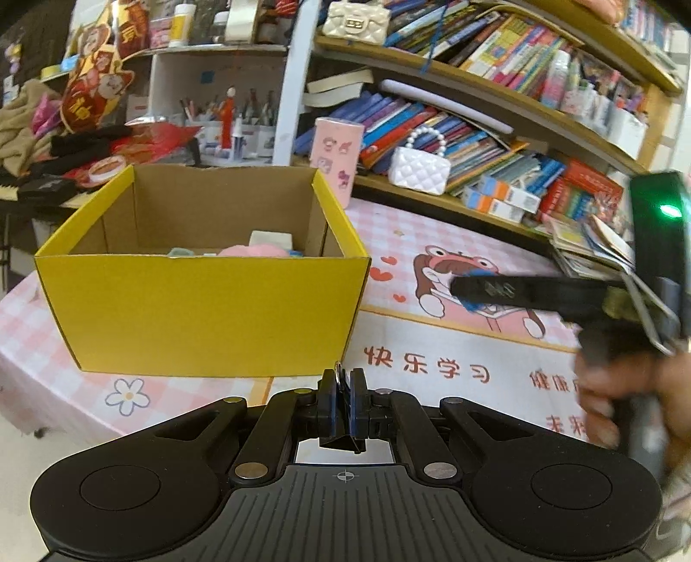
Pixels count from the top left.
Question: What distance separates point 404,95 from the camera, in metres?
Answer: about 0.570 m

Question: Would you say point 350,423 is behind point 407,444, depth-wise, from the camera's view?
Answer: yes

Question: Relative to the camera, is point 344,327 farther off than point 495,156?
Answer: no

